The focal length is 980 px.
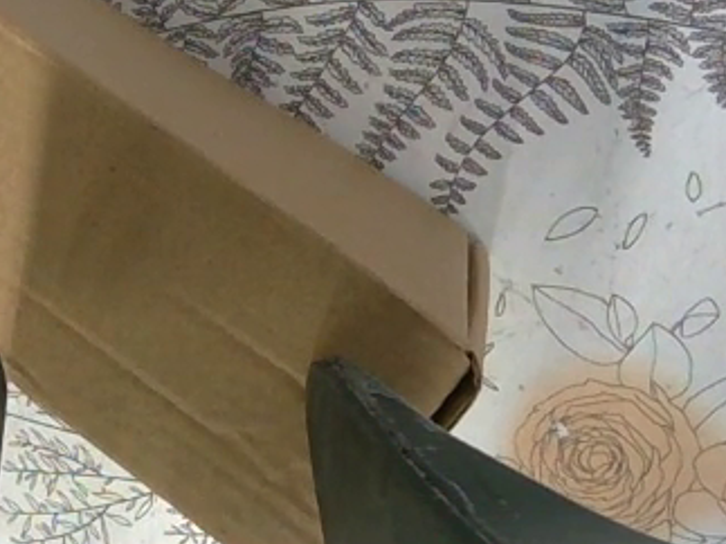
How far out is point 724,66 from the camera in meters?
0.227

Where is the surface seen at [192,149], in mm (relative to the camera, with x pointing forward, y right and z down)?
(150, -27, -19)

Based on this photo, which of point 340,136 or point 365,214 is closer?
point 365,214

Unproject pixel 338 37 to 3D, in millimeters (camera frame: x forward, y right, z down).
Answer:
(233, -7, -55)

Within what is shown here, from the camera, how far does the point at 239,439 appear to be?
0.155 m

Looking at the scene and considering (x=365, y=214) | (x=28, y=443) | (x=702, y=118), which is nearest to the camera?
(x=365, y=214)

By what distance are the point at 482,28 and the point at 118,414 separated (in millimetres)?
127

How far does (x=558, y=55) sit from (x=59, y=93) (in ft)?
0.403

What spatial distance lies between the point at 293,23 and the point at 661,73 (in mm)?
82

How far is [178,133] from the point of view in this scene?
0.151m

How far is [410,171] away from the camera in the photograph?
237 millimetres

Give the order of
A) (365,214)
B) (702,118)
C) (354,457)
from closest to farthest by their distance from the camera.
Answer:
(354,457)
(365,214)
(702,118)

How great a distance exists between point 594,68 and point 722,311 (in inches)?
2.41

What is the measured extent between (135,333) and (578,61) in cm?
12.6

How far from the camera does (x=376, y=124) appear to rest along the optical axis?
0.236 metres

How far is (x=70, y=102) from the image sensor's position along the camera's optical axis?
0.148 metres

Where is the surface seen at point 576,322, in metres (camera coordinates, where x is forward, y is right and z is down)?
(0.240, 0.048, 0.012)

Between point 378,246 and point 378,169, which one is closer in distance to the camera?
point 378,246

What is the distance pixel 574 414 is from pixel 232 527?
111 mm

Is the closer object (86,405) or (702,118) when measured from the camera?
(86,405)

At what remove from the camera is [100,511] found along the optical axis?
0.264 m

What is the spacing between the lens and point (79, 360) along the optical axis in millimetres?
154

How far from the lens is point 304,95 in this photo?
0.775 feet
